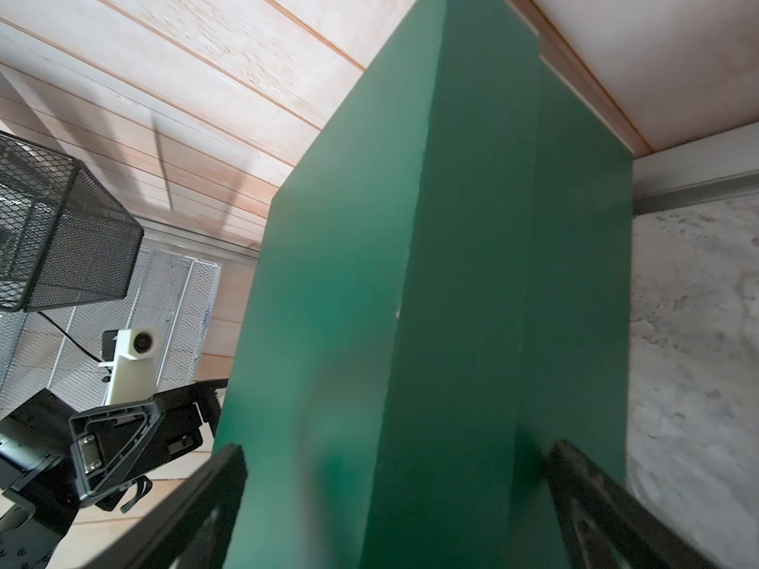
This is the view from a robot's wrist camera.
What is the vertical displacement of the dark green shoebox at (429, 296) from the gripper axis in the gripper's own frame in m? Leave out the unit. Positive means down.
-0.050

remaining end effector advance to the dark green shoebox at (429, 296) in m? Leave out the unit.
0.006

